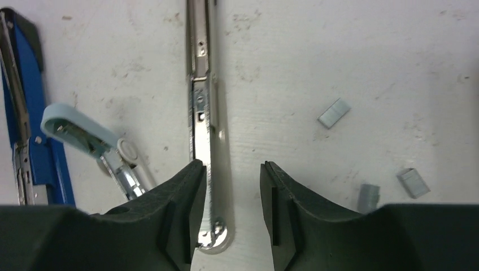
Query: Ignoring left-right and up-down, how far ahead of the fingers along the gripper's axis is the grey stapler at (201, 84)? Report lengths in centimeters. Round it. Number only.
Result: 8
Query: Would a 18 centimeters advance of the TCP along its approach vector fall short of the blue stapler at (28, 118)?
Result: no
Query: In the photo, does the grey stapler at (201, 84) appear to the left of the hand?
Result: yes
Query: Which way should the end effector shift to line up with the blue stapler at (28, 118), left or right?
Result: left
